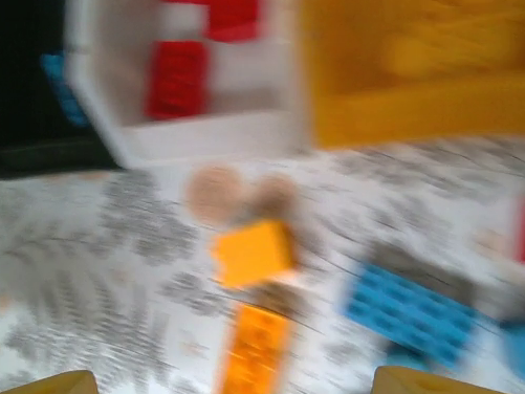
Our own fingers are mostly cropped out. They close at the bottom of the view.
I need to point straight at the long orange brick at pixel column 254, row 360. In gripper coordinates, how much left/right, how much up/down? The in-plane displacement from the gripper axis to the long orange brick at pixel column 254, row 360 amounts to 0.013 m right and 0.095 m down.
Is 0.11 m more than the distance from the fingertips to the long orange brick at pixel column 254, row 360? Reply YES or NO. NO
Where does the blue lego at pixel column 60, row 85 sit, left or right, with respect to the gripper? In the photo, the blue lego at pixel column 60, row 85 is found to the left of the gripper.
